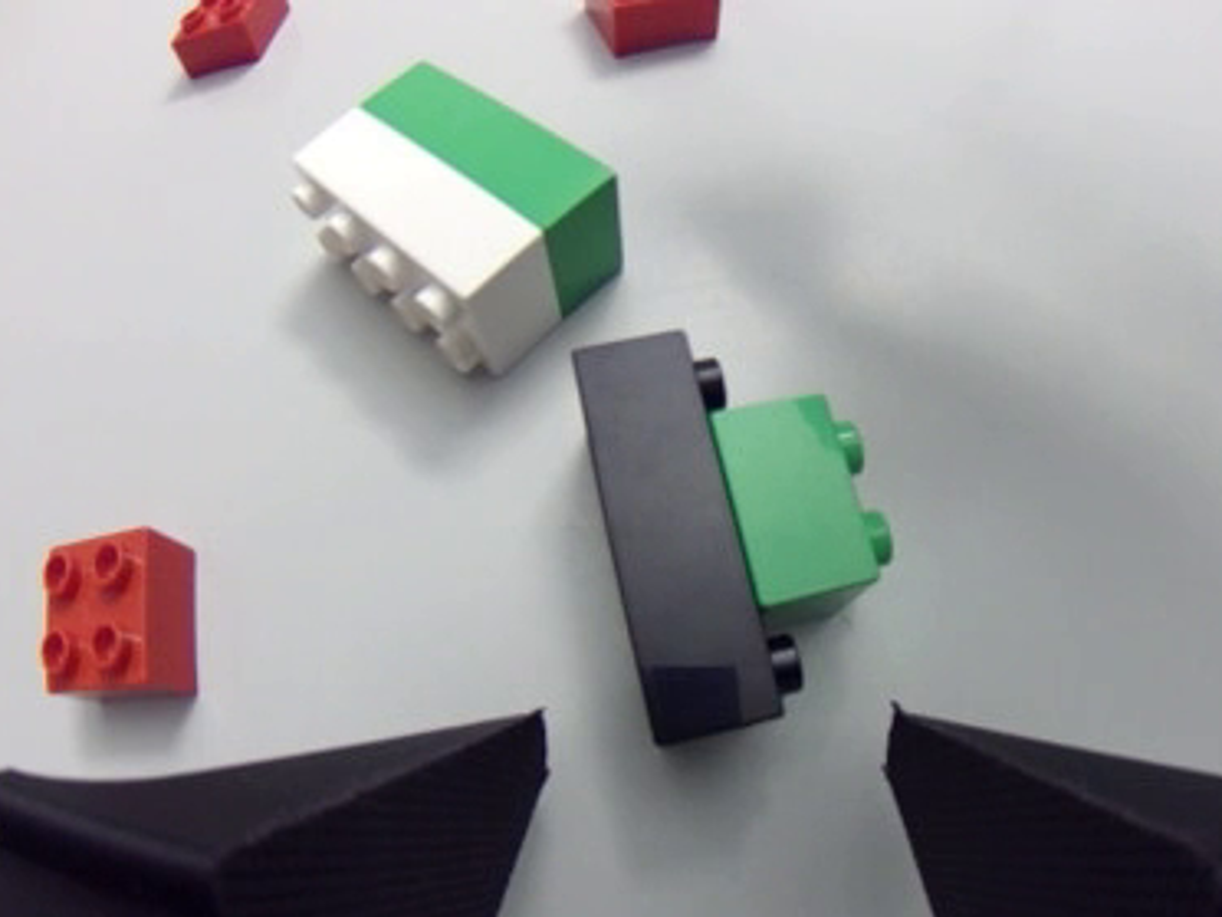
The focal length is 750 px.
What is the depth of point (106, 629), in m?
0.11
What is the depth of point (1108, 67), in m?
0.20
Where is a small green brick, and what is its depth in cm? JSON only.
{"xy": [816, 540], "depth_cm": 11.0}
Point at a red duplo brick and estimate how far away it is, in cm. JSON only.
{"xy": [123, 635], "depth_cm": 10.8}
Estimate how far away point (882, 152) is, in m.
0.17
